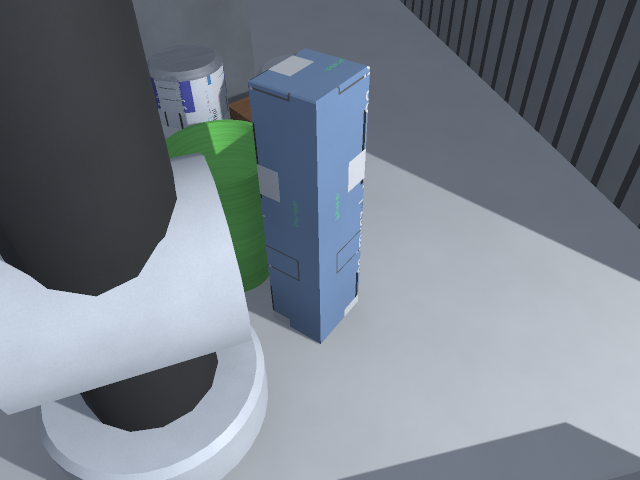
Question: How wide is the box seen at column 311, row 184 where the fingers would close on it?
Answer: 6.0 cm

